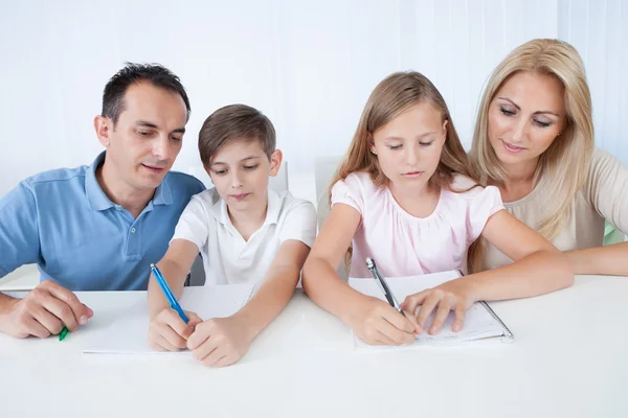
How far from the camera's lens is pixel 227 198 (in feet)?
4.53

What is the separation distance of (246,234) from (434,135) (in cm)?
55

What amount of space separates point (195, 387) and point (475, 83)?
367 cm

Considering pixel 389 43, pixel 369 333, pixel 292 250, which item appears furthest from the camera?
pixel 389 43

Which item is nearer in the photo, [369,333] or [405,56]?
[369,333]

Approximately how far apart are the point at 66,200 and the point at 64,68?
2784 mm

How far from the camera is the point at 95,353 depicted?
874 millimetres

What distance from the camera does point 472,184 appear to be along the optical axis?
54.7 inches

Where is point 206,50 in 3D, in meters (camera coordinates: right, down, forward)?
(-0.73, -1.07, 3.76)

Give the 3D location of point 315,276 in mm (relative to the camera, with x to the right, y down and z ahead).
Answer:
(3, 133, 1097)

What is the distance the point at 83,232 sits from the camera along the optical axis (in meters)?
1.44

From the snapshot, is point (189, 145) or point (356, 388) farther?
point (189, 145)

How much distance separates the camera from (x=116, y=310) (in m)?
1.06

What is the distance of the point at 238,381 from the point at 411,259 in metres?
0.72

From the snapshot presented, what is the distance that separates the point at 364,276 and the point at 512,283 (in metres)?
0.51

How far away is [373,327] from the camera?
0.86 m

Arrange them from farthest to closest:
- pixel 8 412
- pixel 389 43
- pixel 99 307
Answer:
pixel 389 43 > pixel 99 307 > pixel 8 412

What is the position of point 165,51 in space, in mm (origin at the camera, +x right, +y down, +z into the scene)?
(-1010, -1074, 3783)

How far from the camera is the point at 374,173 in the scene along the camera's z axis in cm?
144

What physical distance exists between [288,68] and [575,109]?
2.69m

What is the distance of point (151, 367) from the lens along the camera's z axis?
826 mm

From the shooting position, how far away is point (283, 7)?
3750mm

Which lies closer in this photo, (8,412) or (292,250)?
(8,412)
